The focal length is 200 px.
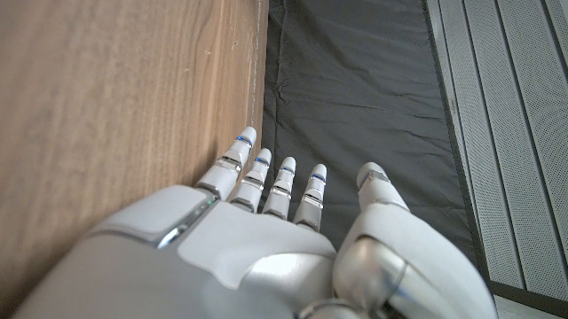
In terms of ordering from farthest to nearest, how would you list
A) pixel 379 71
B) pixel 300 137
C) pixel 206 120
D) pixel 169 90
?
pixel 379 71 > pixel 300 137 > pixel 206 120 > pixel 169 90

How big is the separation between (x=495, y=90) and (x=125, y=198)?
192.4 cm

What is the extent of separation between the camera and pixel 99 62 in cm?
6.7

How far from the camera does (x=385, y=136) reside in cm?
79.3

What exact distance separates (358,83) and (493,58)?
1.227 metres

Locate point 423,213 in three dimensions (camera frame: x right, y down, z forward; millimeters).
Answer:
(510, 164, 736)

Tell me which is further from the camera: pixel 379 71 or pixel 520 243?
pixel 520 243

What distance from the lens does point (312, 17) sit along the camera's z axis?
2.889ft

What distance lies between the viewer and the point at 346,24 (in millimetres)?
890

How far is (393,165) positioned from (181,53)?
80.6 centimetres

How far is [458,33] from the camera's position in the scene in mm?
1516

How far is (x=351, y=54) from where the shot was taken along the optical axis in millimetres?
856

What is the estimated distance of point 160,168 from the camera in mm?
102

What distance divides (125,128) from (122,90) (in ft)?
0.045

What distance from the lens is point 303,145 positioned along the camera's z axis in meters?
0.735

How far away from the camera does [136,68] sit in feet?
0.276

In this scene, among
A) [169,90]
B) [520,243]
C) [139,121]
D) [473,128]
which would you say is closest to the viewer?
[139,121]

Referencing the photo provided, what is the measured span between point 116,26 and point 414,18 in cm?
127.6

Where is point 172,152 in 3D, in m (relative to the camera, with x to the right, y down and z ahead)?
(-0.066, -0.007, 0.114)

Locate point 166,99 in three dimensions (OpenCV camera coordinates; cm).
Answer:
(-6.5, -3.3, 10.7)

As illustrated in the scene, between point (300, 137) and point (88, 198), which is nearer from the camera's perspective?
point (88, 198)

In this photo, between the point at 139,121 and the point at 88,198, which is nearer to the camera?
the point at 88,198

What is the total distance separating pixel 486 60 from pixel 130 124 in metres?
2.019
